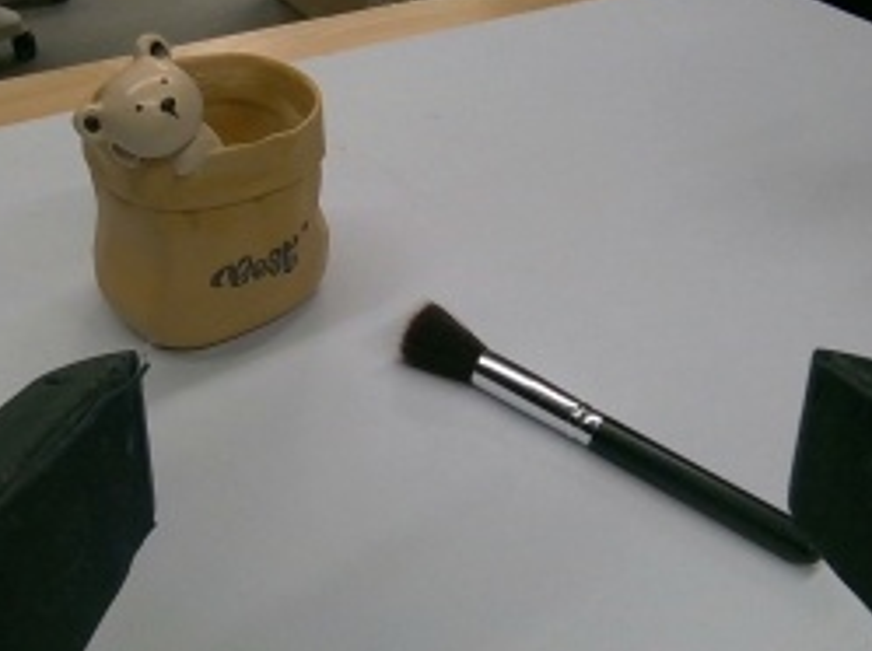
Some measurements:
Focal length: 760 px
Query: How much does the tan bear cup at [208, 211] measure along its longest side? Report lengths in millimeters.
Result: 104 mm
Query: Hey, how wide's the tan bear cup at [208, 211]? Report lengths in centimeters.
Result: 7.2 cm
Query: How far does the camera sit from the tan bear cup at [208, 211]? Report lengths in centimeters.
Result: 23.3 cm
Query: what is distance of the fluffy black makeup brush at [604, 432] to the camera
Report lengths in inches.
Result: 9.7 in
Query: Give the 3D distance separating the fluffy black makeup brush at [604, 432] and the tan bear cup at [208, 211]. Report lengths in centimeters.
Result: 14.3 cm
